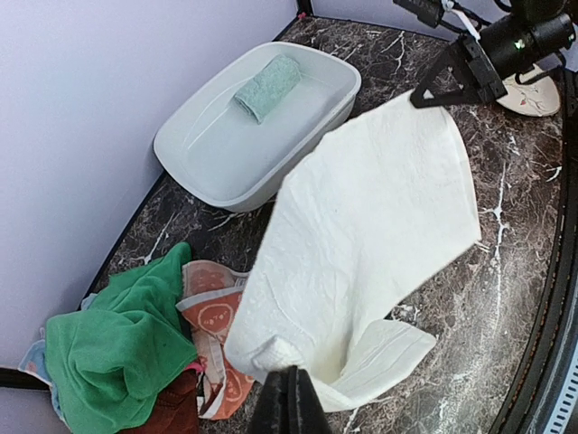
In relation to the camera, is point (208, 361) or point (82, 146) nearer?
point (208, 361)

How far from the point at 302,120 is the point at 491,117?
1.222 feet

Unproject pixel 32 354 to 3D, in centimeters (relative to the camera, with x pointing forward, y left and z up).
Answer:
(35.1, 39.8, -21.9)

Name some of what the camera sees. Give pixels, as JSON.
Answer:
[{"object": "cream towel", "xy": [370, 208]}]

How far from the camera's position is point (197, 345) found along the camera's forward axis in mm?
401

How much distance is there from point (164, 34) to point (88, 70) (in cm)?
17.0

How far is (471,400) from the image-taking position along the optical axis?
0.307 m

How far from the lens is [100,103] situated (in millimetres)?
450

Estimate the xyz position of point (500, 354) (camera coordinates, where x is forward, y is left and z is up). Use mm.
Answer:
(320, -299, -186)

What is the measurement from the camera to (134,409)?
0.958 feet

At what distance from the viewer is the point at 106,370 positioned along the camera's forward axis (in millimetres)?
276

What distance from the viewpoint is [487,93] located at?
0.238 metres

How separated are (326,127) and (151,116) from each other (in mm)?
343

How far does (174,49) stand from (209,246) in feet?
1.288

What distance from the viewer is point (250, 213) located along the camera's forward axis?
0.515 m

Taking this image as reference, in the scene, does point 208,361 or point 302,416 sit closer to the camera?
point 302,416

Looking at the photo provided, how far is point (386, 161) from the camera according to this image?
0.305 m

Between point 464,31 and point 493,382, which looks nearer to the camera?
point 464,31
